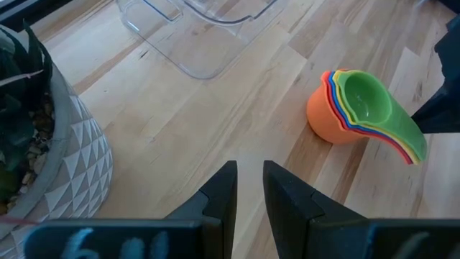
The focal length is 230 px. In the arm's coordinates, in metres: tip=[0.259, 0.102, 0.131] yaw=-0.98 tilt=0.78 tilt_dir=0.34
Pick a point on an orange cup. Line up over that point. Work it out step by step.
Orange cup: pixel (323, 121)
Where the gripper would land: (208, 203)
Error right in the picture ≈ 0.129 m
Error up in the picture ≈ 0.093 m
Picture right, in the arm's axes = (cos(yaw), sin(yaw)) = (cos(-0.98), sin(-0.98)) = (0.557, -0.830)
Picture up, in the arm's axes = (-sin(yaw), cos(yaw)) = (0.830, 0.557)
Move = error right × picture right + error up × picture up = 0.129 × (0.557, -0.830) + 0.093 × (0.830, 0.557) = (0.149, -0.055) m
Goal = tip + move = (0.259, 0.102) + (0.149, -0.055) = (0.408, 0.047) m
Length of the move = √(0.149² + (-0.055)²) = 0.159 m
Lined up to begin with (within 0.02 m)? 0.159 ≥ 0.02, so no
